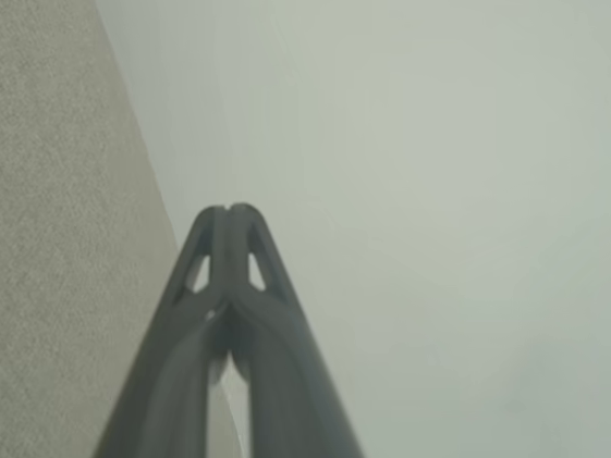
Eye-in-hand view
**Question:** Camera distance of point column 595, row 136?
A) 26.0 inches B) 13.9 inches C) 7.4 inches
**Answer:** A

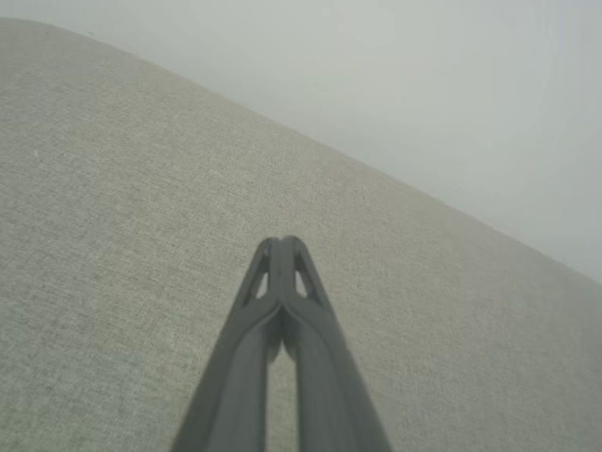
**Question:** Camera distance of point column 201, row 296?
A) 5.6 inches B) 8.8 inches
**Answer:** B

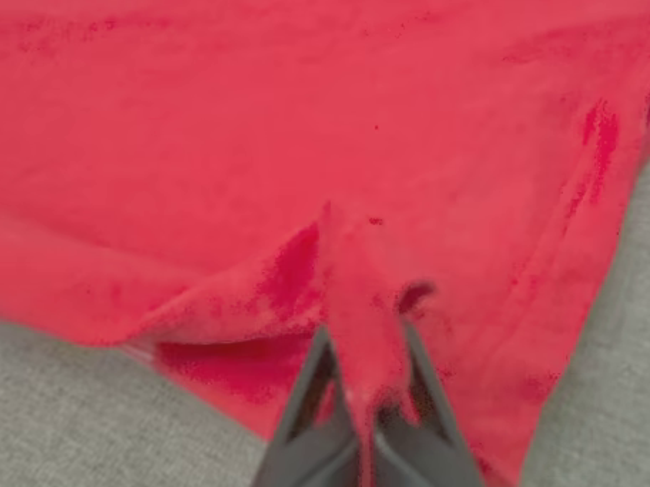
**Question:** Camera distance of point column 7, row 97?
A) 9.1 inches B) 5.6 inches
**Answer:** A

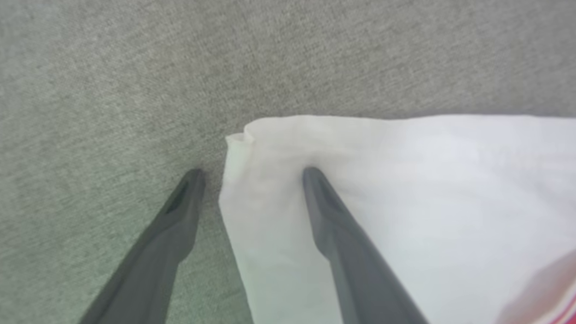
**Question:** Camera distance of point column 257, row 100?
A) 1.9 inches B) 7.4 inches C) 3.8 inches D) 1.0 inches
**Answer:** C

